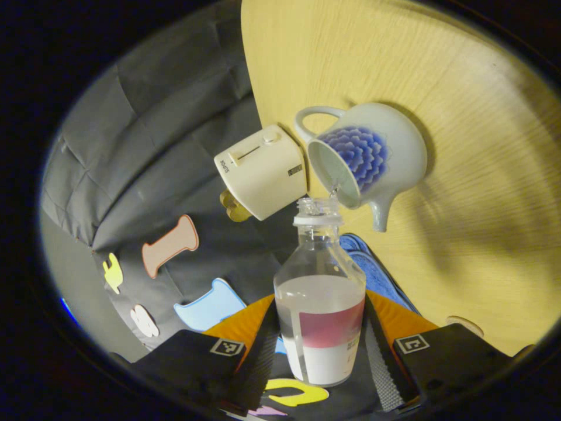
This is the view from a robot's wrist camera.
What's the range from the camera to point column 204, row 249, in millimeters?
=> It's 591 millimeters away.
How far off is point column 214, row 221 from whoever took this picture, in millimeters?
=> Depth: 611 millimeters.
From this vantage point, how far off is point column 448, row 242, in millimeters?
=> It's about 131 millimeters away.
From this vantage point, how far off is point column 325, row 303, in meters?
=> The camera is 0.092 meters from point column 325, row 303.
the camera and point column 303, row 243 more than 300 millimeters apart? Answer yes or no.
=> no
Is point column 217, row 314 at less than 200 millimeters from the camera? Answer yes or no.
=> no
